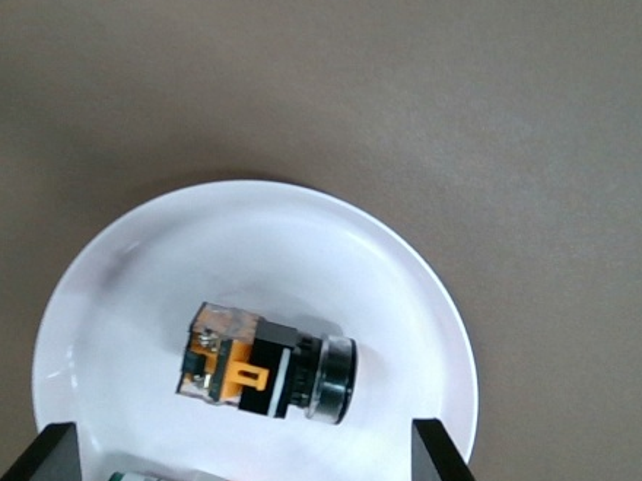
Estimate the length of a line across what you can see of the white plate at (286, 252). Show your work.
Physical size ~ 18.1 cm
Edges: (43, 319), (475, 422)
Size in pixels = sqrt((475 - 43)**2 + (422 - 319)**2) = 444 px
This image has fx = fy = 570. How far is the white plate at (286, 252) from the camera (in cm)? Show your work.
Distance = focal length * physical size / size in pixels = 570 * 18.1 / 444 = 23.2 cm
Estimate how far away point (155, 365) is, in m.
0.246
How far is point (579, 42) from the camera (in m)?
0.222
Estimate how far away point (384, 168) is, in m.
0.234
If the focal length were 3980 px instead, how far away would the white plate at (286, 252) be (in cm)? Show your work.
Distance = focal length * physical size / size in pixels = 3980 * 18.1 / 444 = 162.2 cm
